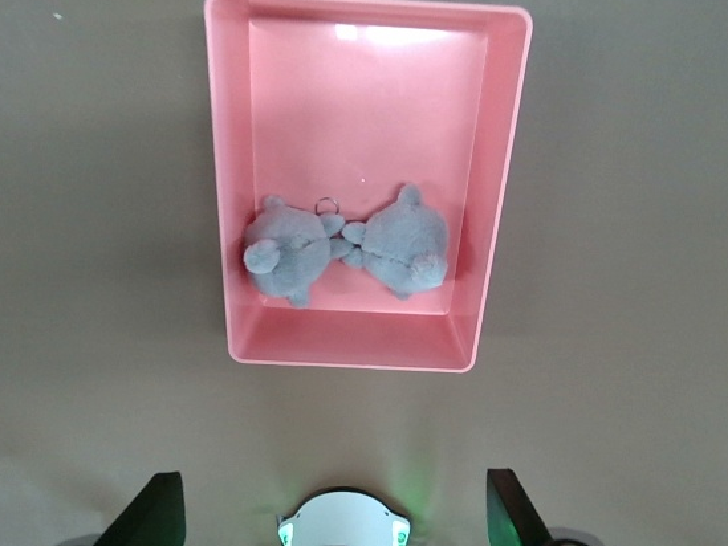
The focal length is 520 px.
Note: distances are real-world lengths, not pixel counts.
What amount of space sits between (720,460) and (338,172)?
64.0 cm

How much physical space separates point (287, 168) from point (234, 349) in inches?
7.40

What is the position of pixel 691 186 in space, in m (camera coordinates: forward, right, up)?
(0.525, 0.338, 0.090)

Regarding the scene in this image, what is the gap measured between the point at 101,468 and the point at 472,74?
2.217ft

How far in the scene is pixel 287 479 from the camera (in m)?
0.693

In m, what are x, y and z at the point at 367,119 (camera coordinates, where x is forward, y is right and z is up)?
(0.503, 0.004, 0.148)

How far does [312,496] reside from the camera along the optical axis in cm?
70.6

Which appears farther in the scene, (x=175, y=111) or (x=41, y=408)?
(x=41, y=408)

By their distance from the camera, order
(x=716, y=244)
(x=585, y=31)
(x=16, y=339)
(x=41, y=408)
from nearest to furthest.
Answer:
(x=585, y=31)
(x=716, y=244)
(x=16, y=339)
(x=41, y=408)

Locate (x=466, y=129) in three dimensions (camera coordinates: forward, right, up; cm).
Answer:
(50.5, 10.0, 14.0)

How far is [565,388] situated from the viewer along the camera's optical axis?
629 millimetres

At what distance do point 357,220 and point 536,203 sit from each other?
18.8cm

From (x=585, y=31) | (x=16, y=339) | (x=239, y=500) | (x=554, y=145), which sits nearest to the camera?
(x=585, y=31)

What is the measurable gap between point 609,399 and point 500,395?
13.9 cm

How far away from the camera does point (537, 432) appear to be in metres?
0.658

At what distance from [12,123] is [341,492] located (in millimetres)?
582

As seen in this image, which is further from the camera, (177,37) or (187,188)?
(187,188)

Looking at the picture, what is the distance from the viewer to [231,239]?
47.1cm

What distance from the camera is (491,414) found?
0.646 metres

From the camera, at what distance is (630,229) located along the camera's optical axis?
1.789 feet

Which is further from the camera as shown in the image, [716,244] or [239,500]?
[239,500]

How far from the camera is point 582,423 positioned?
652mm

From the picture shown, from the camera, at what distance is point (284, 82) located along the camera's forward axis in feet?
1.611
